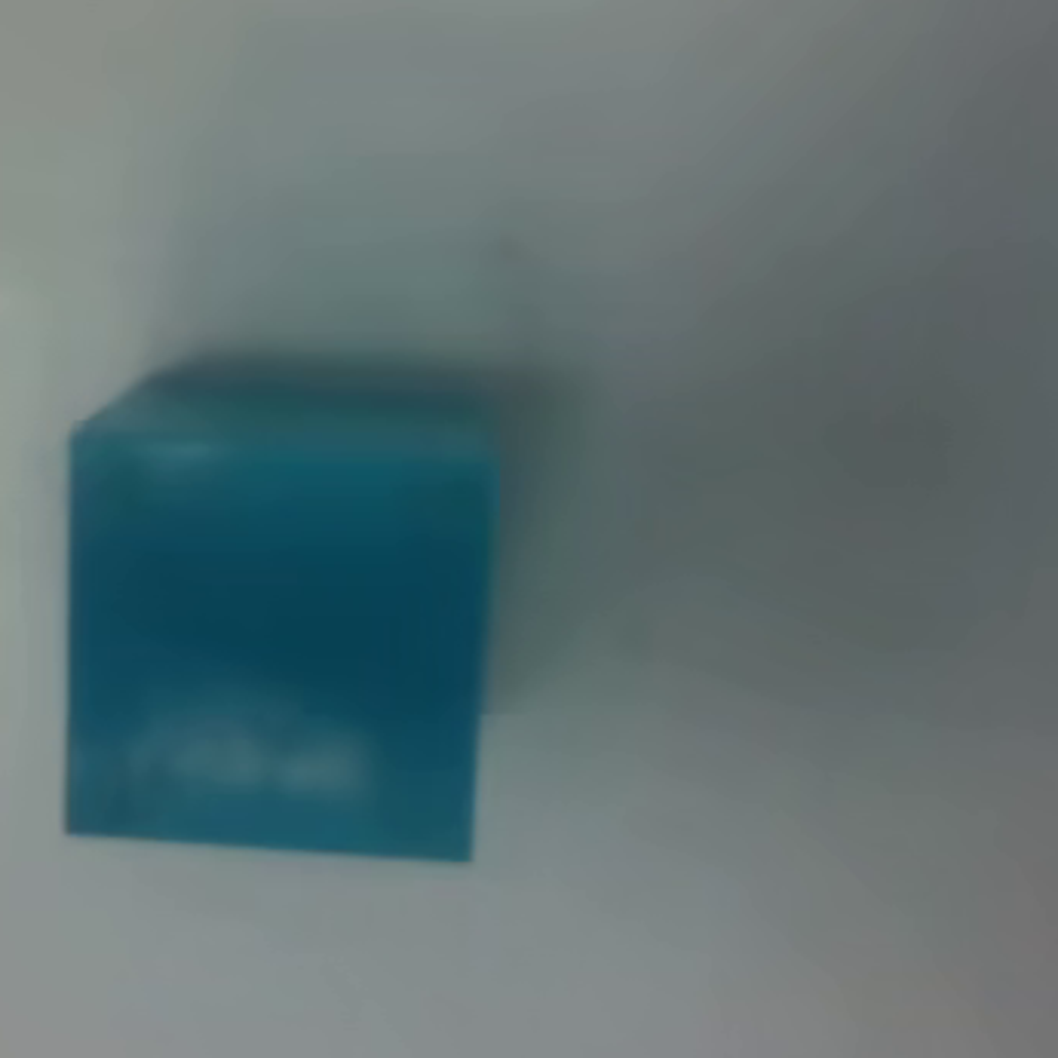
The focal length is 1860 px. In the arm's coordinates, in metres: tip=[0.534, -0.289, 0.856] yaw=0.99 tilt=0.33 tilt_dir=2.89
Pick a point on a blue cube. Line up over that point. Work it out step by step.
Blue cube: pixel (280, 529)
Spot straight below the gripper: (381, 735)
Error right in the image ≈ -0.010 m
Error up in the image ≈ 0.020 m
Image right, in the arm's axes = (cos(yaw), sin(yaw)) = (cos(0.99), sin(0.99)) = (0.549, 0.836)
Image up, in the arm's axes = (-sin(yaw), cos(yaw)) = (-0.836, 0.549)
Move = error right * image right + error up * image up = -0.010 * (0.549, 0.836) + 0.020 * (-0.836, 0.549) = (-0.022, 0.003) m
New position = tip + move = (0.534, -0.289) + (-0.022, 0.003) = (0.512, -0.286) m
Length of the move = sqrt((-0.022)^2 + 0.003^2) = 0.022 m
Lined up to begin with (within 0.02 m)? 0.022 >= 0.02, so no
